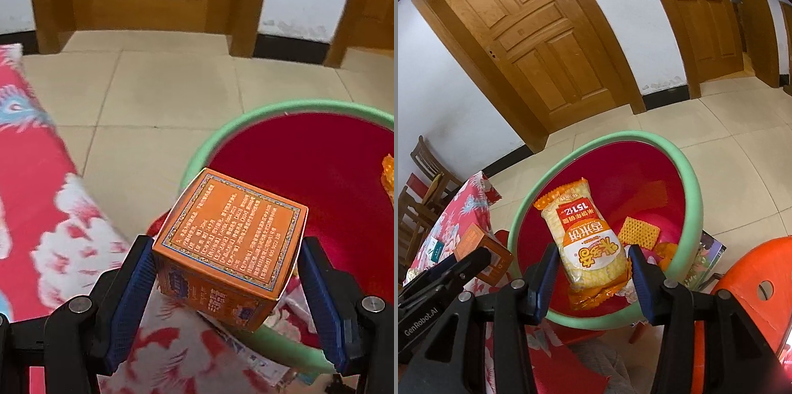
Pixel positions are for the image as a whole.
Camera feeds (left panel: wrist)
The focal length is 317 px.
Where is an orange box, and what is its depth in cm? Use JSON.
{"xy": [230, 244], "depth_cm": 11.0}
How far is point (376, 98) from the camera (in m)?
1.324
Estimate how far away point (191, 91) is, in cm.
115.1
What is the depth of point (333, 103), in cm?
30.1
